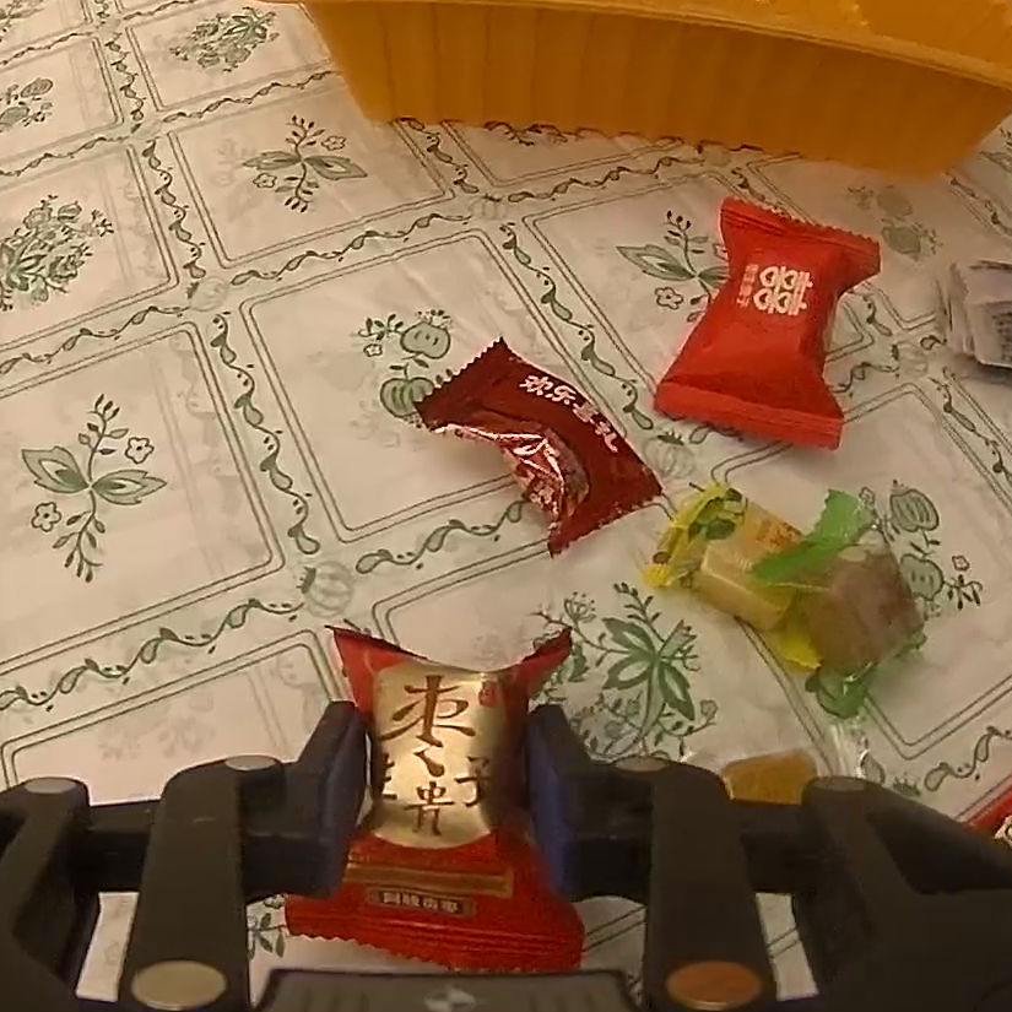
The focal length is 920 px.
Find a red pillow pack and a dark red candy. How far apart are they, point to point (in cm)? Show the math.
Red pillow pack: at (773, 326), depth ≈ 21.1 cm
Dark red candy: at (540, 449), depth ≈ 20.2 cm
Difference across the image ≈ 6.7 cm
Depth difference = 21.1 − 20.2 = 0.9 cm
Distance = √(difference across the image² + depth difference²) = √(6.7² + 0.9²) = 6.8 cm
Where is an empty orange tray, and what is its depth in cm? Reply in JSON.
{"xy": [666, 46], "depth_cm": 24.6}
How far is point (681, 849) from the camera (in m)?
0.081
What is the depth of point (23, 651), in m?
0.189
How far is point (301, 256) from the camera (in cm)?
25.6
